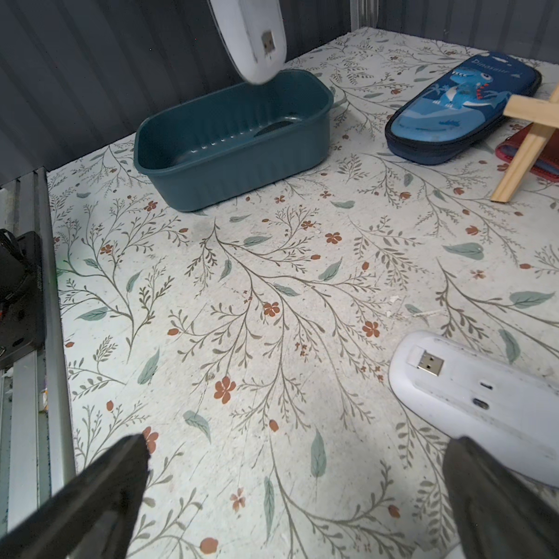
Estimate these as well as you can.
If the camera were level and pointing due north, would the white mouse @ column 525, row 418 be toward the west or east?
East.
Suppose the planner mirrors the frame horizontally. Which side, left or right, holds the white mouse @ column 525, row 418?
Left.
